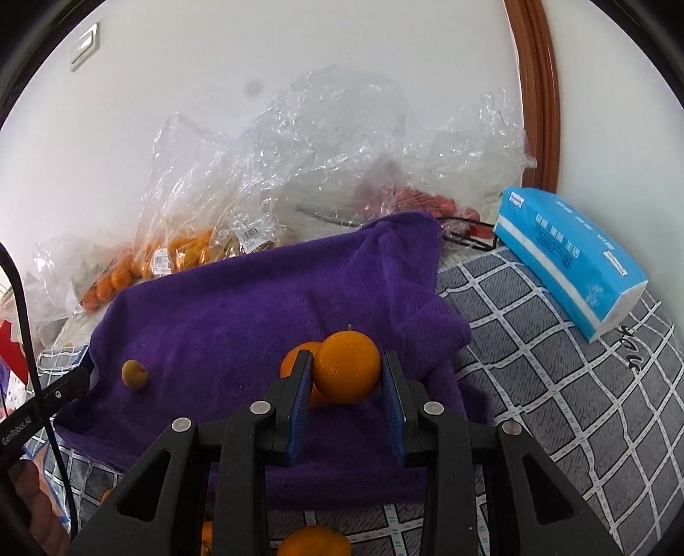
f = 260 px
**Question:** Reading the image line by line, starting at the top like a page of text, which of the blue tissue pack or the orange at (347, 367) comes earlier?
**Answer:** The blue tissue pack.

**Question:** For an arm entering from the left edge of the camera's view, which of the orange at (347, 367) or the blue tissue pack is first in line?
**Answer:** The orange.

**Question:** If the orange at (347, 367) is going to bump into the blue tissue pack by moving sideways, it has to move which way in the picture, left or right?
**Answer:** Right.

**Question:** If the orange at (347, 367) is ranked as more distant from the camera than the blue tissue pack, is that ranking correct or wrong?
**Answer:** Wrong.

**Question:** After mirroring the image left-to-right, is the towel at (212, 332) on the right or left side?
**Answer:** Right.

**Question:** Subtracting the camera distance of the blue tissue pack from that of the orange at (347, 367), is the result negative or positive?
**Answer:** Negative.

